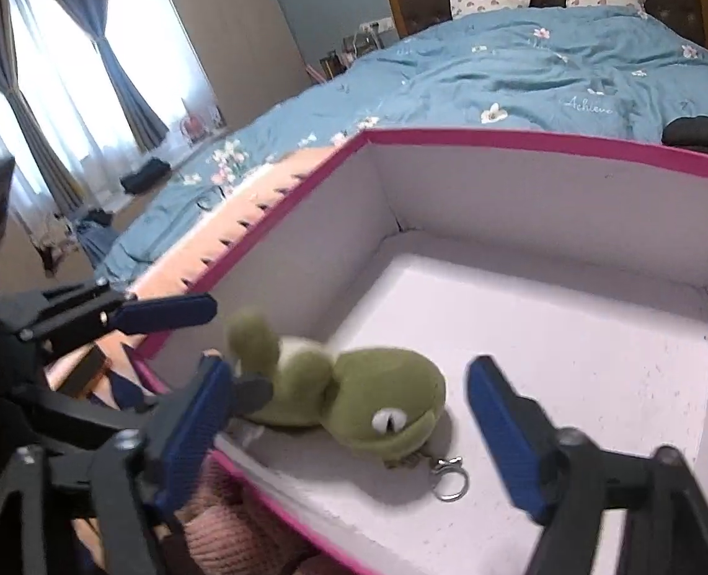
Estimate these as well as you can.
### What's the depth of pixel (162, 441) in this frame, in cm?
About 7.1 cm.

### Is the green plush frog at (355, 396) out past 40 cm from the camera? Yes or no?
No.

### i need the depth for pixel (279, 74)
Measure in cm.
About 238.5 cm.

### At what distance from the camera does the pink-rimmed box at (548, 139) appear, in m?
About 0.197 m.

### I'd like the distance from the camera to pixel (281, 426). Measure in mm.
About 246 mm.

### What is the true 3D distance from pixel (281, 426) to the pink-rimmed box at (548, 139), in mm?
About 254 mm.

